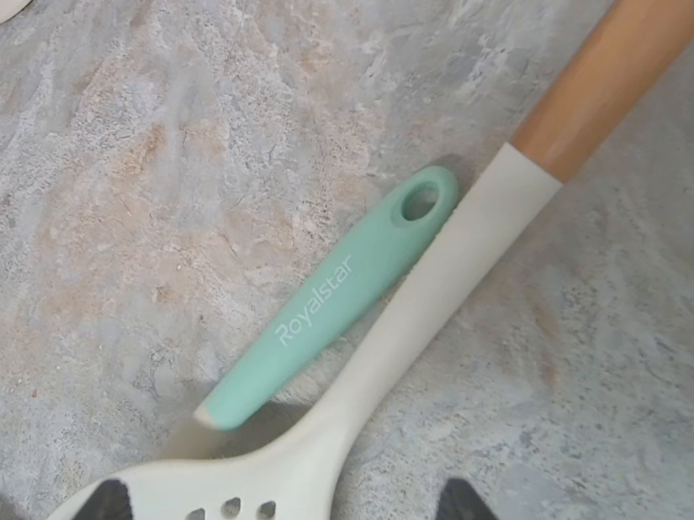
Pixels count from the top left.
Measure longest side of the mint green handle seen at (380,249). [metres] I'd put the mint green handle seen at (380,249) at 0.121 metres.
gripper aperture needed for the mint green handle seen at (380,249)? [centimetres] About 2.0 centimetres, judging by the image.
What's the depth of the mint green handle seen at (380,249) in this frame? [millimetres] Close to 187 millimetres.
